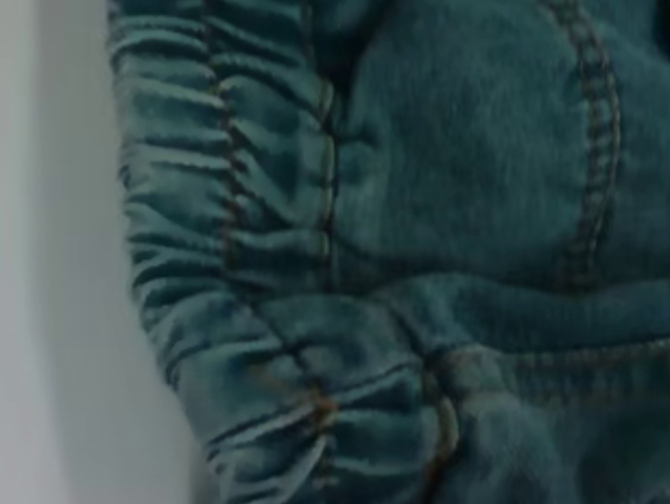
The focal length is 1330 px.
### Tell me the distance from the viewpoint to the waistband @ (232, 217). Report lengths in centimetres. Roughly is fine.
23 cm

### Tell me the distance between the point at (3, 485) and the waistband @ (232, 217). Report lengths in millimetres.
57 mm

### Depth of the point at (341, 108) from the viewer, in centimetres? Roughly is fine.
24 cm

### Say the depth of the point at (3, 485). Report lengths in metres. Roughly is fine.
0.21 m

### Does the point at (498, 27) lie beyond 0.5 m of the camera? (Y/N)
N

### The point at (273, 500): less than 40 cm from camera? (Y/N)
Y

